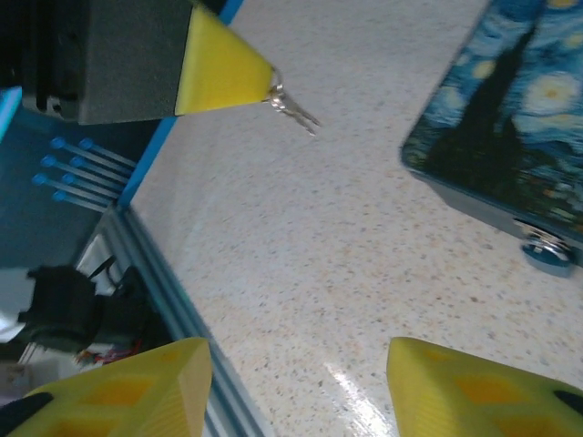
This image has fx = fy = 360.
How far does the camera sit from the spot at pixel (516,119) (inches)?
7.1
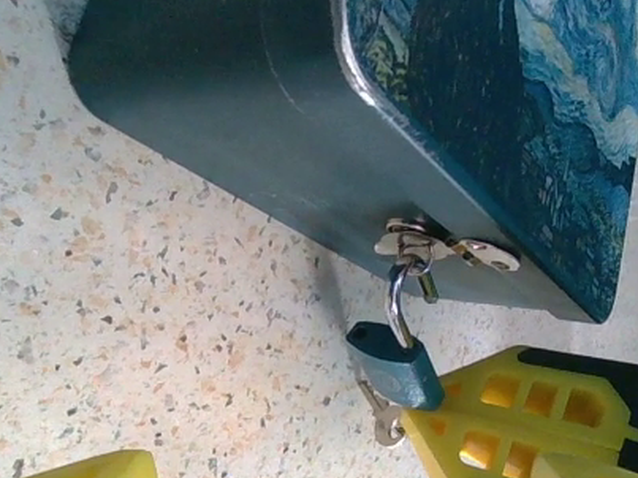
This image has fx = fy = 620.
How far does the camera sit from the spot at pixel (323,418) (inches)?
8.2
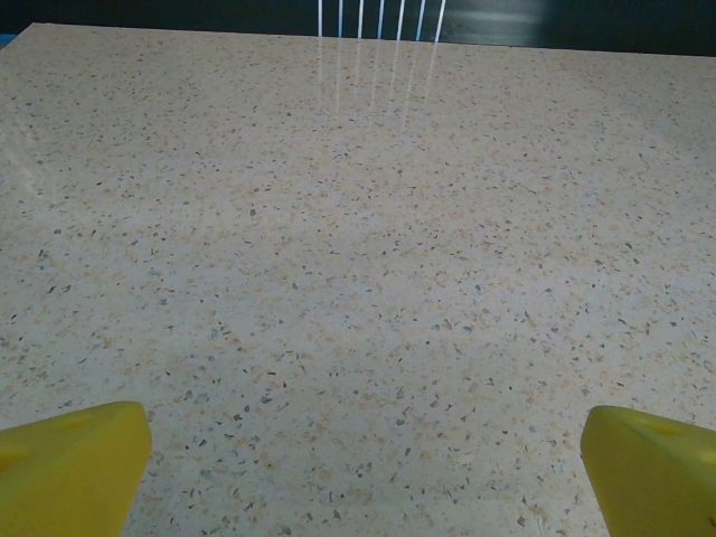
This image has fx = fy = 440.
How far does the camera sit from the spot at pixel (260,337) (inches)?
7.5
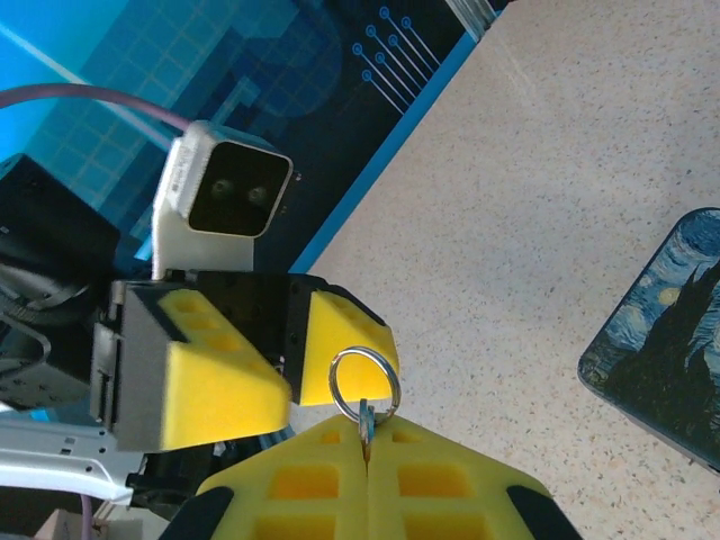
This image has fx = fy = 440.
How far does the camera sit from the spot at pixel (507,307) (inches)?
16.2
